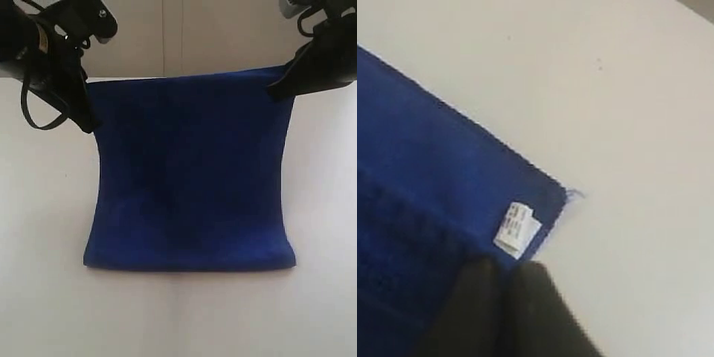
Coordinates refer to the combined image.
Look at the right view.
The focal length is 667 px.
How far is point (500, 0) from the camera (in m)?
0.45
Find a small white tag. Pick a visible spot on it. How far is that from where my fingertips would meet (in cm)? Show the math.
Where the fingertips would meet: pixel (499, 311), depth ≈ 12.0 cm
Small white tag: pixel (517, 225), depth ≈ 36.4 cm
Forward = object depth − fingertip depth = 36.4 − 12.0 = 24.4 cm
Right of the fingertips ≈ 0.9 cm
Down from the fingertips ≈ 1.8 cm
Distance = √(forward² + right² + down²) = √(24.4² + 0.9² + 1.8²) = 24.5 cm
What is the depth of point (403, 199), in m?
0.34
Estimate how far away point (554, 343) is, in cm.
8.7
